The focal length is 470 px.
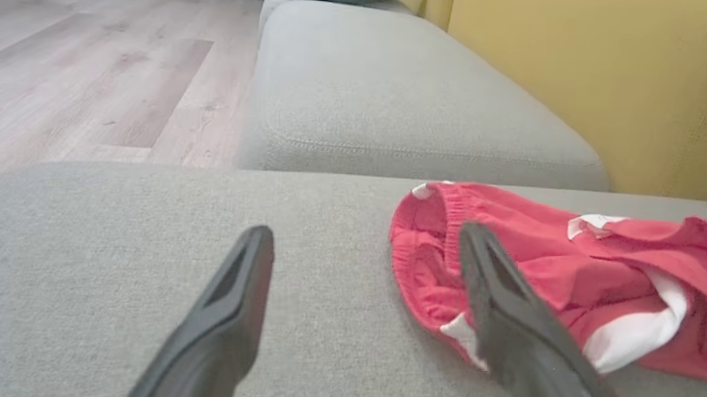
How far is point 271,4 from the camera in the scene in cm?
167.8

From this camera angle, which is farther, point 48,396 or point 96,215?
point 96,215

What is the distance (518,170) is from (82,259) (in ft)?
1.854

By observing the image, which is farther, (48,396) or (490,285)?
(48,396)

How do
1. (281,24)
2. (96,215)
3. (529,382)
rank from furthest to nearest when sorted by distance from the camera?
(281,24) > (96,215) > (529,382)

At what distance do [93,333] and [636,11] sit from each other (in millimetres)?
865

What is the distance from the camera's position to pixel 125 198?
393mm

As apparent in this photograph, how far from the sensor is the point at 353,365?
26.3 cm

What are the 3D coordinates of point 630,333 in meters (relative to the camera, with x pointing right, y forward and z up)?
(0.148, 0.247, -0.072)

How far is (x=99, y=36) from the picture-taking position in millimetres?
2128

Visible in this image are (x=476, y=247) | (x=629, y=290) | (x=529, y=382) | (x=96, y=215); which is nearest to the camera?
(x=529, y=382)

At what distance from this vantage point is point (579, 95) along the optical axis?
0.873 metres

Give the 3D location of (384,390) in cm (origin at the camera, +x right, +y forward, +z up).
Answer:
(1.6, 25.1, -10.2)

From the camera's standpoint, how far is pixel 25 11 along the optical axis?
232.4 centimetres

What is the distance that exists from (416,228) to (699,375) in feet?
0.647

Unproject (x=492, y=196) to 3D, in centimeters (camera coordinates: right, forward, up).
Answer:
(10.0, 33.8, 0.2)

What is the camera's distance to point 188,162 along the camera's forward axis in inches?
48.12

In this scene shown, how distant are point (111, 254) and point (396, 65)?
68.5cm

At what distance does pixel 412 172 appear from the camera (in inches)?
25.70

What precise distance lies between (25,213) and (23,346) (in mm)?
151

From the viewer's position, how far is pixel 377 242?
36.7cm

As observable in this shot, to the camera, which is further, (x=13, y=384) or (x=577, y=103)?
(x=577, y=103)

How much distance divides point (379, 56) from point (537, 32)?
15.14 inches
